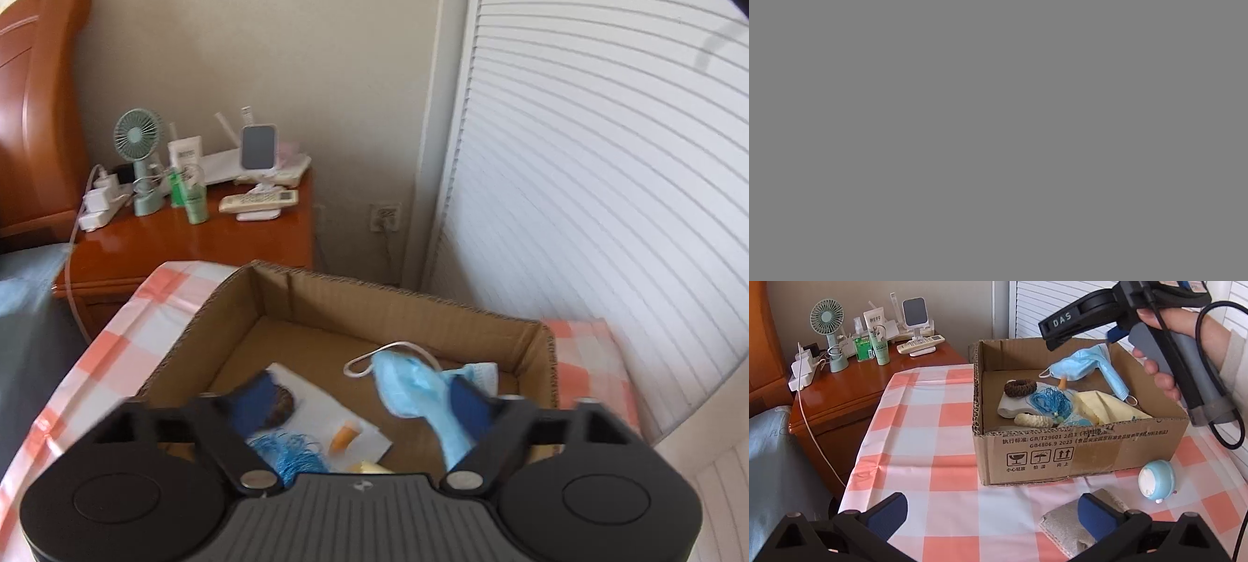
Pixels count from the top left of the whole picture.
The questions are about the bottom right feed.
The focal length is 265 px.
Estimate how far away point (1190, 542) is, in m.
0.07
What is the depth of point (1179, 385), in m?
0.18
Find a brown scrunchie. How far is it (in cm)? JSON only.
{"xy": [1020, 388], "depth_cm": 36.1}
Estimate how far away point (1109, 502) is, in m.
0.26
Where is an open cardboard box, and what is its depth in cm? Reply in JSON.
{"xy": [1066, 455], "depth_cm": 26.6}
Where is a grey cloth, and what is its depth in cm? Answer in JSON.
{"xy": [1066, 527], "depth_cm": 22.7}
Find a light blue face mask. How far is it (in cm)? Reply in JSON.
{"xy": [1080, 365], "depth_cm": 38.3}
